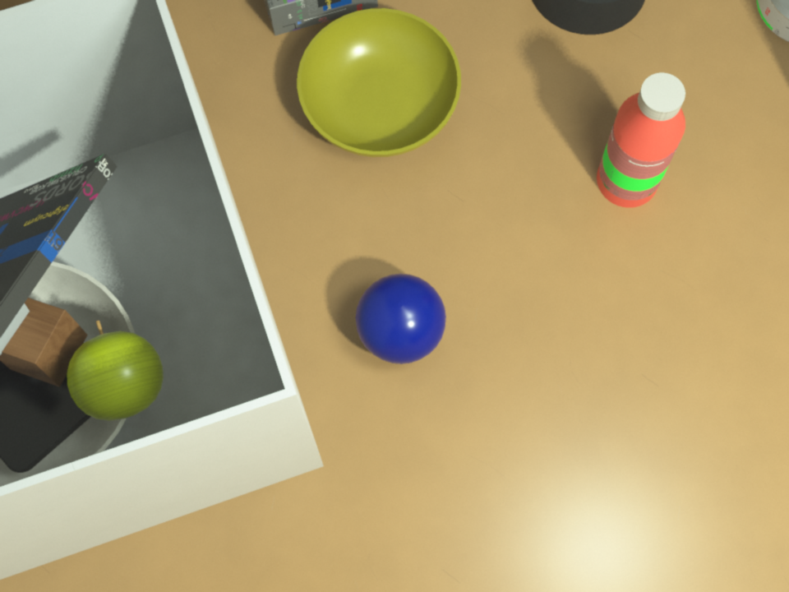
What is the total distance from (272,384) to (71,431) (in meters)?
0.151

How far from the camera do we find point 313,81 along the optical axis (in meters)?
0.974

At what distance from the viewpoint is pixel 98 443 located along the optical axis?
868mm

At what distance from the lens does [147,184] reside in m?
0.964

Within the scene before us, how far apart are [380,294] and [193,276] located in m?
0.162

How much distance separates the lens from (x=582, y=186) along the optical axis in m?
0.961

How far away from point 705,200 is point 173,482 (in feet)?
1.540

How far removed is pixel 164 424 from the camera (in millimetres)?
902

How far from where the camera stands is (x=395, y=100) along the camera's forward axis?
983 millimetres

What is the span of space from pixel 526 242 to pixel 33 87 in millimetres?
384

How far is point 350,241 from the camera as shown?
0.949 meters

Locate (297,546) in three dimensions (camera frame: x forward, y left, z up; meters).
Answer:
(0.875, 0.070, -0.181)

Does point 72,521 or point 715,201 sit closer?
point 72,521

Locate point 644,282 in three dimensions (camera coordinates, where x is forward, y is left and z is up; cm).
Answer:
(93.5, -19.3, 1.0)

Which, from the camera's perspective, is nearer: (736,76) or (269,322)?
(269,322)

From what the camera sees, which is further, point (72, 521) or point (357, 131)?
point (357, 131)

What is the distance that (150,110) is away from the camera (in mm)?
930

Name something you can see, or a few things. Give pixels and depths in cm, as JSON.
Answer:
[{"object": "bottle", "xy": [643, 141], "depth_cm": 85.4}, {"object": "block", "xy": [43, 343], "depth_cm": 81.4}]
